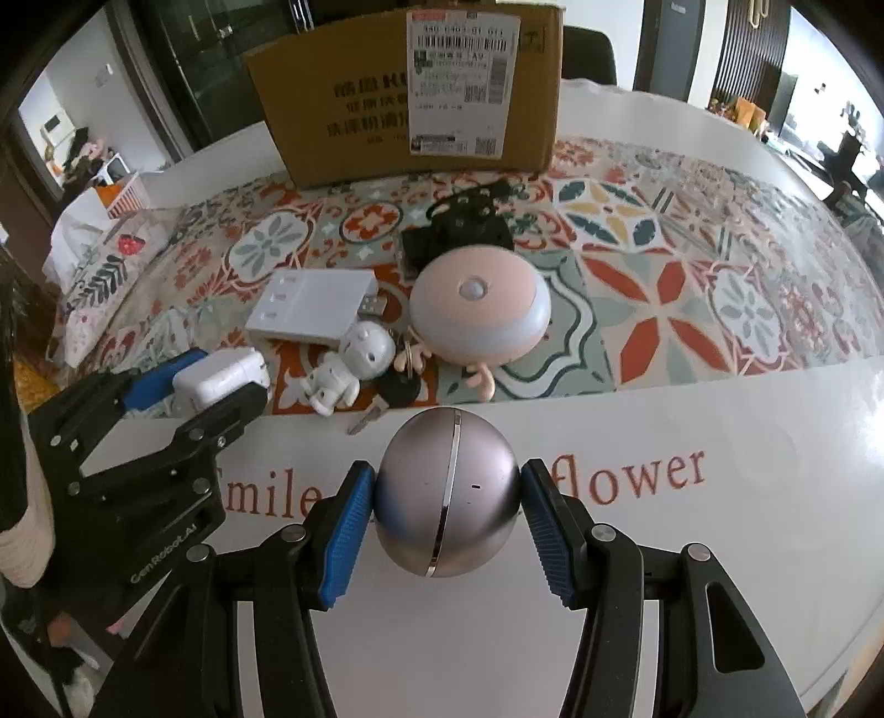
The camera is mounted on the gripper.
Checking the patterned cloth at 683,270 against the silver ball at 446,489, the farther from the camera turns out to be the patterned cloth.
The width across the silver ball at 446,489 works out to fifty millimetres.
The patterned cloth at 683,270 and the silver ball at 446,489 are two hundred twenty-one millimetres apart.
